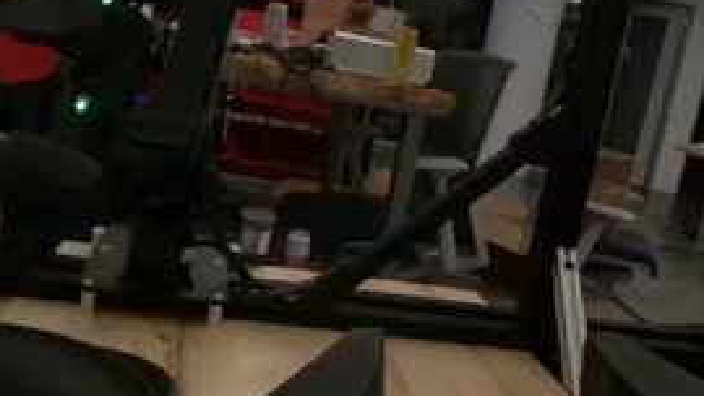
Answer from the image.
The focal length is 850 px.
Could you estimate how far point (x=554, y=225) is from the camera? 80.1 centimetres
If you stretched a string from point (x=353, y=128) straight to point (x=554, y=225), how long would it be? 210.0 centimetres
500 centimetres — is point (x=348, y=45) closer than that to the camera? yes
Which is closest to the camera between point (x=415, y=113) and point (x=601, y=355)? point (x=601, y=355)
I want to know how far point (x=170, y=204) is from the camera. 75.5 centimetres
